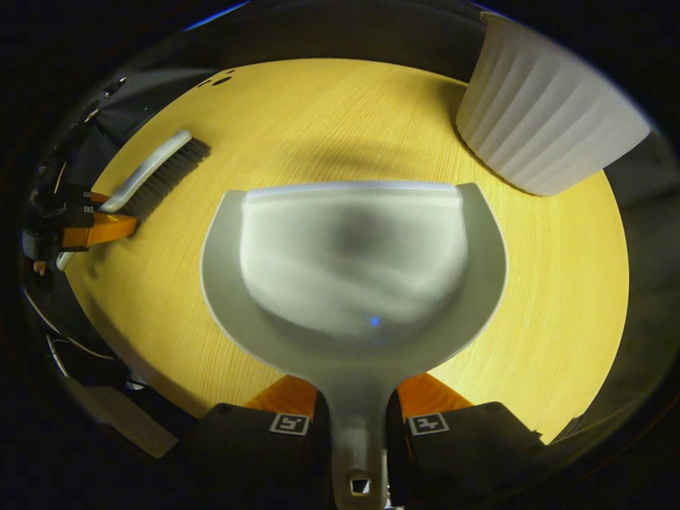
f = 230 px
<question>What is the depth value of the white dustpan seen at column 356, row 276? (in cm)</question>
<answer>15.8</answer>
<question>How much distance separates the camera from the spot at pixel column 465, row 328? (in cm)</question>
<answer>11.4</answer>
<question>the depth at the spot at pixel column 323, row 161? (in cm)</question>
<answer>20.7</answer>
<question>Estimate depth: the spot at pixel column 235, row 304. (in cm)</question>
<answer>13.7</answer>
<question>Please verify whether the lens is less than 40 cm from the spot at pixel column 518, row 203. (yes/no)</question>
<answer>yes</answer>
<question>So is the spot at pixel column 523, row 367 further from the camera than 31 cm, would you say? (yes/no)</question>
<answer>no</answer>
